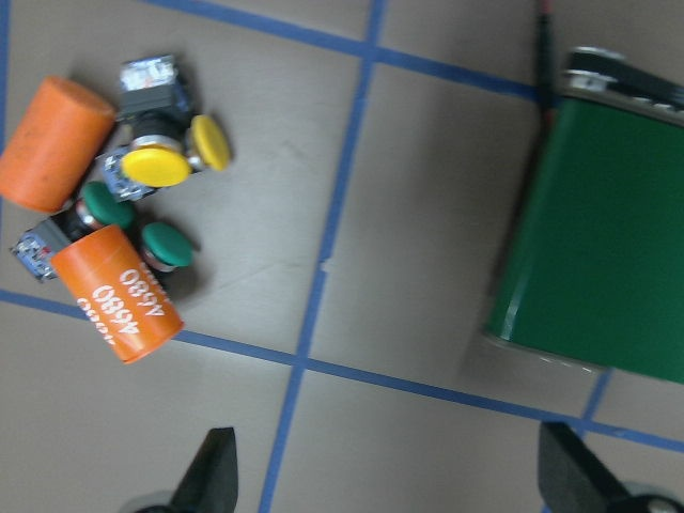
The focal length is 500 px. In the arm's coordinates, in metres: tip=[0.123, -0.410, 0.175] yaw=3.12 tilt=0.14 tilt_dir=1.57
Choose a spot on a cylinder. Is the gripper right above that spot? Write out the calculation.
Cylinder: at (67, 122)
Spot straight below the gripper: (361, 259)
Offset right in the image: about -0.183 m
Offset up in the image: about 0.104 m
Image right, in the arm's axes = (cos(yaw), sin(yaw)) = (cos(3.12), sin(3.12)) = (-1.000, 0.022)
Image up, in the arm's axes = (-sin(yaw), cos(yaw)) = (-0.022, -1.000)
Move = offset right * image right + offset up * image up = -0.183 * (-1.000, 0.022) + 0.104 * (-0.022, -1.000) = (0.181, -0.108) m
Target = tip + move = (0.123, -0.410) + (0.181, -0.108) = (0.304, -0.518) m
Distance to move = sqrt(0.181^2 + (-0.108)^2) = 0.211 m
Lined up (within 0.02 m)? 0.211 >= 0.02, so no
